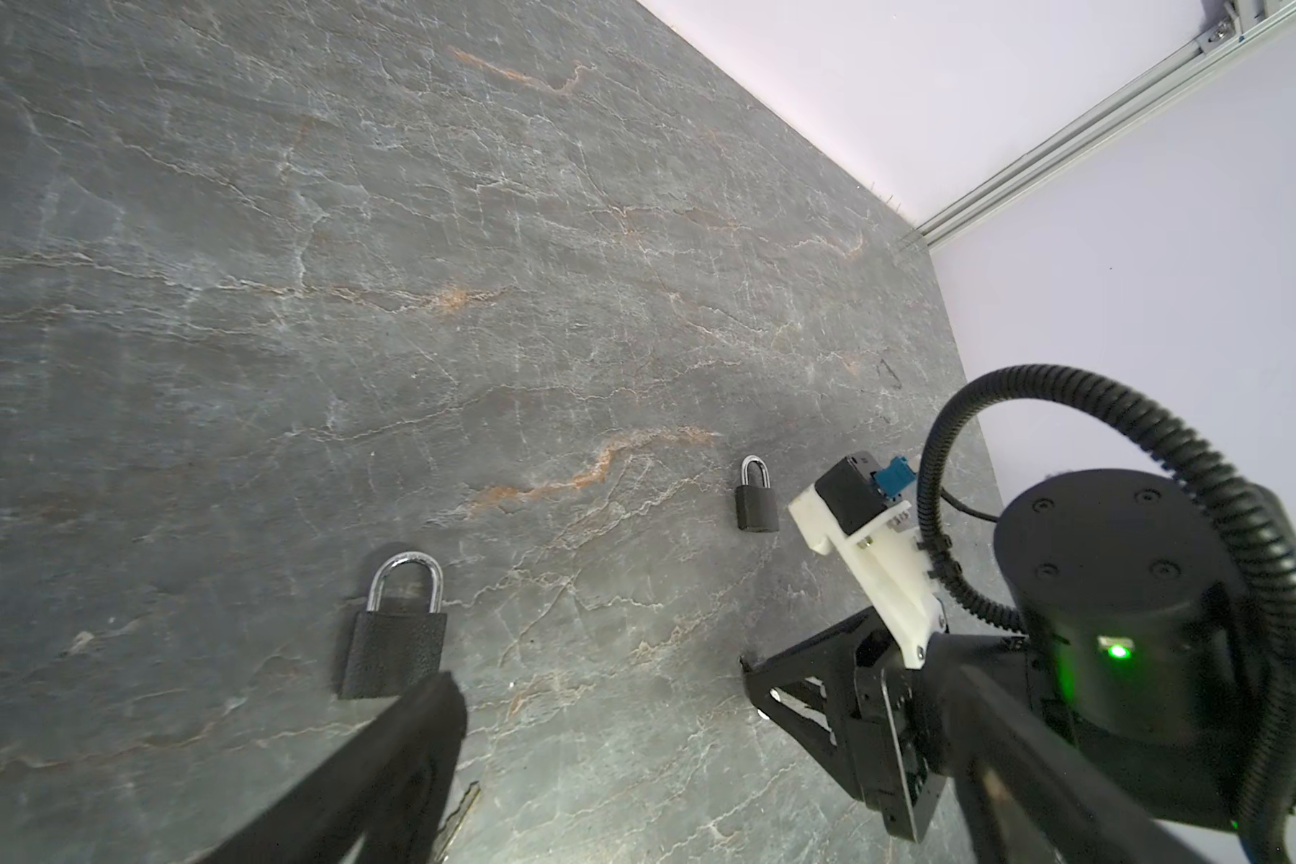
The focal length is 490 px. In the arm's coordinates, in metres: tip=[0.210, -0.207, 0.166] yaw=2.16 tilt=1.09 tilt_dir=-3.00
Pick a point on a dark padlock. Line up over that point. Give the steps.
Dark padlock: at (397, 640)
Going straight down, the gripper lands at: (448, 696)
Gap right in the image ≈ -0.025 m
Gap up in the image ≈ 0.018 m
Image right, in the arm's axes = (cos(yaw), sin(yaw)) = (cos(2.16), sin(2.16)) = (-0.556, 0.831)
Image up, in the arm's axes = (-sin(yaw), cos(yaw)) = (-0.831, -0.556)
Move = gap right * image right + gap up * image up = -0.025 * (-0.556, 0.831) + 0.018 * (-0.831, -0.556) = (-0.001, -0.031) m
New position = tip + move = (0.210, -0.207) + (-0.001, -0.031) = (0.209, -0.238) m
Length of the move = sqrt((-0.001)^2 + (-0.031)^2) = 0.031 m
Lined up before moving (within 0.02 m)? 0.031 >= 0.02, so no
